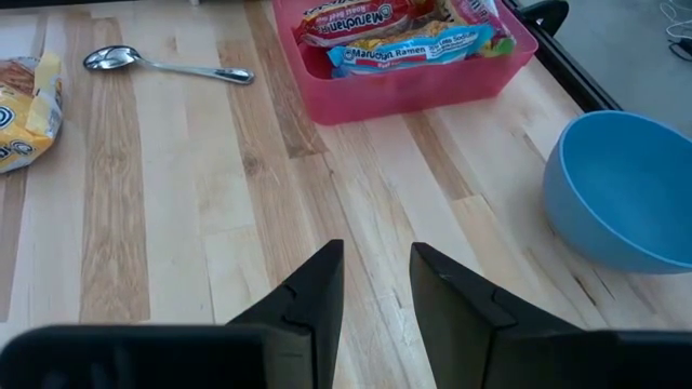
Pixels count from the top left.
the small teal container at column 619, row 168 forward separation from the fingertips along the gripper's axis:
23.4cm.
fingertip-to-metal spoon at column 111, row 57 distance:
40.4cm.
the small teal container at column 619, row 168 lateral position vs fingertips:
Right by 25.5cm.
